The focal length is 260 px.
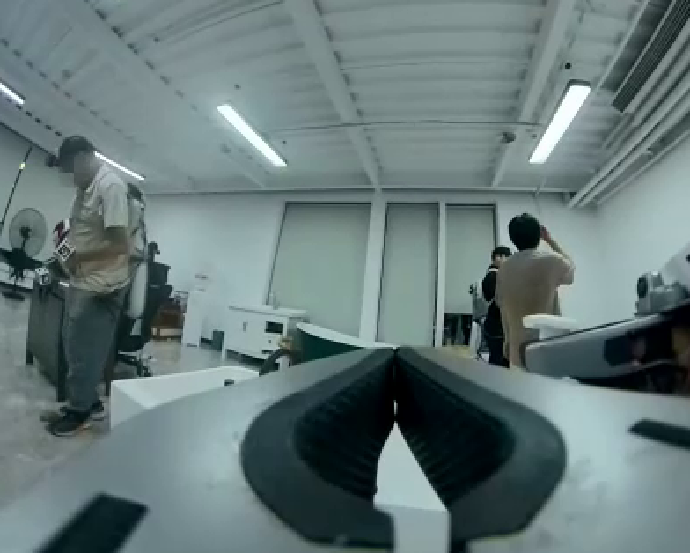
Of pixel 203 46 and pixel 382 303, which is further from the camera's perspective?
pixel 382 303

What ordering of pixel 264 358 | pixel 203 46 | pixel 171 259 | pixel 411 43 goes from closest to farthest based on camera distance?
pixel 411 43, pixel 203 46, pixel 264 358, pixel 171 259

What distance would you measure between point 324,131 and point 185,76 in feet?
5.42

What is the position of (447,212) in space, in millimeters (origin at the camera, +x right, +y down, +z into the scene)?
(1527, -924, 3660)

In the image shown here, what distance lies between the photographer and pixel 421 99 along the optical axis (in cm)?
205.8

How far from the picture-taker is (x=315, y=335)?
3266 mm

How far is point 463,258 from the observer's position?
3553mm

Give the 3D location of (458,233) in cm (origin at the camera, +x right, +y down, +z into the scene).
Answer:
(164.5, -58.8, 359.5)

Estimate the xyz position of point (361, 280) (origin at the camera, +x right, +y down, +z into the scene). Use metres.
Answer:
(0.242, 0.069, 3.946)

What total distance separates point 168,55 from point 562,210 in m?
5.26

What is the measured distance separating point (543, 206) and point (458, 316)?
2047mm

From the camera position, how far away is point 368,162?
3.11 metres

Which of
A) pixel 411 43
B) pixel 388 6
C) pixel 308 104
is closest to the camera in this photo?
pixel 388 6

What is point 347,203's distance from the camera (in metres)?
4.11

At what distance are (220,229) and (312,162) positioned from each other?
2242 mm

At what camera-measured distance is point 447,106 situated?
2.08 meters

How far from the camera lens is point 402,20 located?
1286 mm

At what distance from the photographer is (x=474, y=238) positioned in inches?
138.64

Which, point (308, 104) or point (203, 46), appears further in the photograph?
point (308, 104)

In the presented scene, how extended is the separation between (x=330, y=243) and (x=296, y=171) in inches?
49.37

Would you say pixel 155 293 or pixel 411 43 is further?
pixel 155 293

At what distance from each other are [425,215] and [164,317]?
14.466 feet

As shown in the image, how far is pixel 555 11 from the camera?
77.2cm
